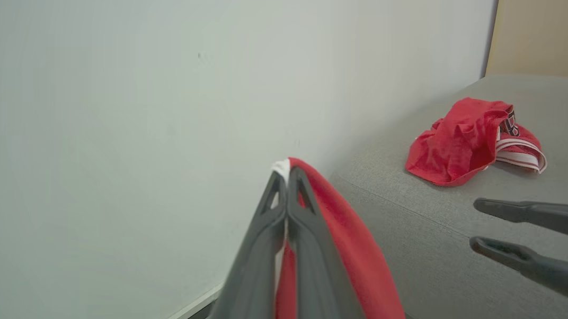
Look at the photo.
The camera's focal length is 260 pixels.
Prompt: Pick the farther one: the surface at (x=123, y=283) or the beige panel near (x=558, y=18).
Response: beige panel near (x=558, y=18)

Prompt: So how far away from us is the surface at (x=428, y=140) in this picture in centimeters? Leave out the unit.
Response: 46.9

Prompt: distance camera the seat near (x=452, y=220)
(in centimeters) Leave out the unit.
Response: 39.4

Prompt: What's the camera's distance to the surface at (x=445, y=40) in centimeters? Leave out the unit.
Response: 101.7

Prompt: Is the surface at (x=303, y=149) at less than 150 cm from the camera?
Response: yes

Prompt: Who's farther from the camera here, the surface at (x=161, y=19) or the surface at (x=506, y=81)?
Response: surface at (x=506, y=81)

